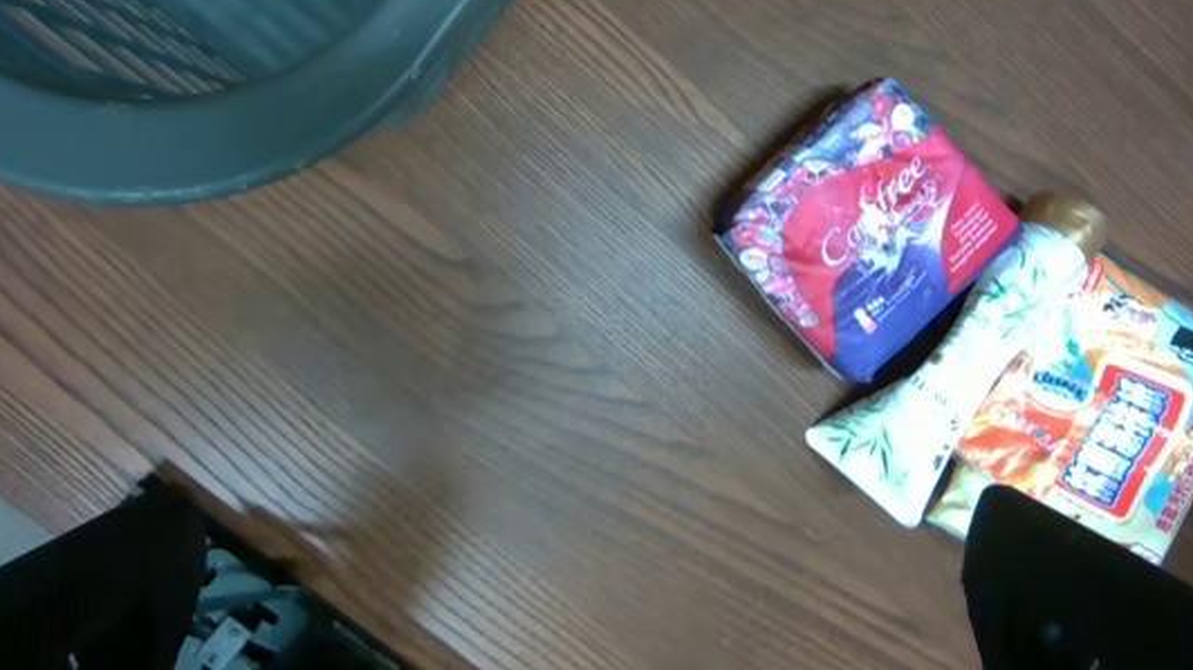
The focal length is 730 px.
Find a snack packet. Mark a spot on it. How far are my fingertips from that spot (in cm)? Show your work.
Where the fingertips would meet: pixel (566, 527), depth ~ 9.5 cm
Snack packet: pixel (871, 222), depth ~ 38.2 cm
Ahead = object depth - fingertip depth = 38.2 - 9.5 = 28.7 cm
Right of the fingertips ~ 15.7 cm
Down from the fingertips ~ -5.8 cm
Distance = sqrt(ahead**2 + right**2 + down**2) = sqrt(28.7**2 + 15.7**2 + (-5.8)**2) = 33.2 cm
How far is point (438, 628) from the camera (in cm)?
42.5
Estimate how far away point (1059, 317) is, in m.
0.434
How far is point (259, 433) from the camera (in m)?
0.410
